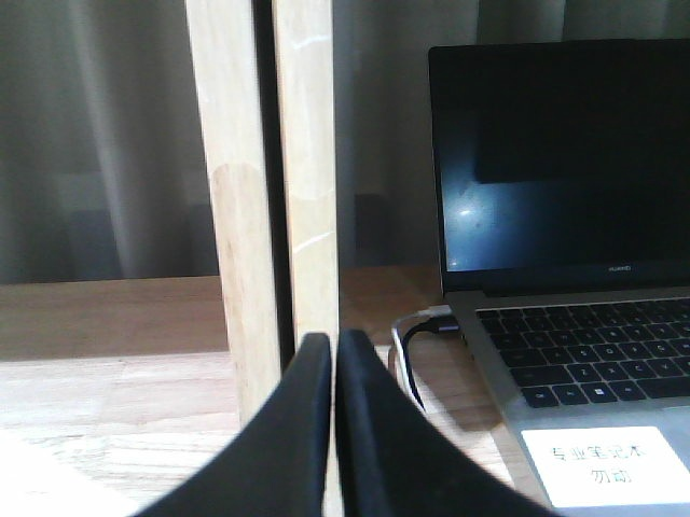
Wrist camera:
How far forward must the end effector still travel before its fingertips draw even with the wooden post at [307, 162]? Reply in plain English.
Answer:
In the gripper's forward direction, the gap from the tips to the wooden post at [307, 162] measures 50 mm.
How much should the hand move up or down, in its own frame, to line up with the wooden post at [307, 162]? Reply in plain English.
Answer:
In the gripper's frame, the vertical correction needed to align with the wooden post at [307, 162] is 35 mm up.
